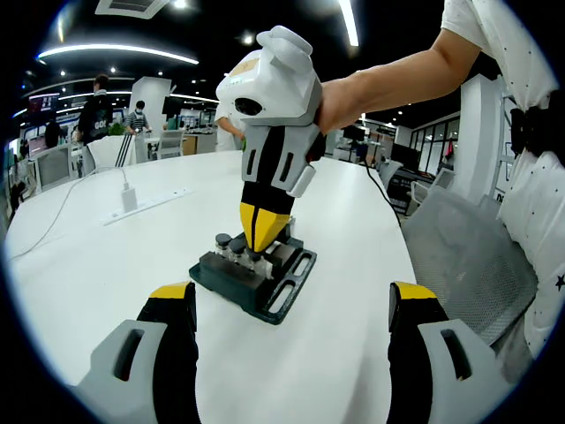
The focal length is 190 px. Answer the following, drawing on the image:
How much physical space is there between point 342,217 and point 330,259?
0.20 meters

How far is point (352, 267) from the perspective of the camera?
0.958ft

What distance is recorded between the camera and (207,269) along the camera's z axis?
0.19 meters

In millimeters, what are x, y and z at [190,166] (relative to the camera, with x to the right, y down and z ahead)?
(-489, -194, 817)

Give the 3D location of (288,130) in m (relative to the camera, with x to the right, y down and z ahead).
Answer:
(-0.001, -0.070, 0.163)

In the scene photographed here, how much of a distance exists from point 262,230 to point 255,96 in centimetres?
11.8

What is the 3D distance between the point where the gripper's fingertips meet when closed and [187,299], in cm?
6.8

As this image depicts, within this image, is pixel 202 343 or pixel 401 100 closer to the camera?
pixel 202 343

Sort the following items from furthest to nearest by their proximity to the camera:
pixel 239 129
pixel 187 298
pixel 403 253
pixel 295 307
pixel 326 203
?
pixel 239 129 > pixel 326 203 > pixel 403 253 > pixel 295 307 > pixel 187 298

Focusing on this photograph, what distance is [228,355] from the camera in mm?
128

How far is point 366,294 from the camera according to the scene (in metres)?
0.23

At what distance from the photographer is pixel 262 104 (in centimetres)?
12.9

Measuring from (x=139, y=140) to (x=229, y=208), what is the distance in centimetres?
94.6

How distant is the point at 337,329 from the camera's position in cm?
17.5

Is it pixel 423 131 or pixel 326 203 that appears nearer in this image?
pixel 326 203

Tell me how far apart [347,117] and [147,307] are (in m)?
0.22

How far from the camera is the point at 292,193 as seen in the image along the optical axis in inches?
6.41

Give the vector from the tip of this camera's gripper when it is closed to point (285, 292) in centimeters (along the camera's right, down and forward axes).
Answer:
(-0.8, 5.4, 10.8)

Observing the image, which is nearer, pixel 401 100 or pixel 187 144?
pixel 401 100

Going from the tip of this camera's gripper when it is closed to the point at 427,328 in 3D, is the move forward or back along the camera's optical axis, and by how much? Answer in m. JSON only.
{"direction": "back", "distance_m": 0.064}

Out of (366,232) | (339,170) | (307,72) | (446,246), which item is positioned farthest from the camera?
(339,170)

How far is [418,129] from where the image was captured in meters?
5.27

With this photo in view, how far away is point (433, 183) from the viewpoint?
71.48 inches

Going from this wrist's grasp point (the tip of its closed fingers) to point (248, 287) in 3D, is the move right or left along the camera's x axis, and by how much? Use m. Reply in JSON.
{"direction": "left", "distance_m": 0.045}

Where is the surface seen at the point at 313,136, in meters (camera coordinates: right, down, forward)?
(0.021, -0.060, 0.154)

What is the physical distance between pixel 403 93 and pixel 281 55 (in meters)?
0.15

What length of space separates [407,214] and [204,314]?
3.16 metres
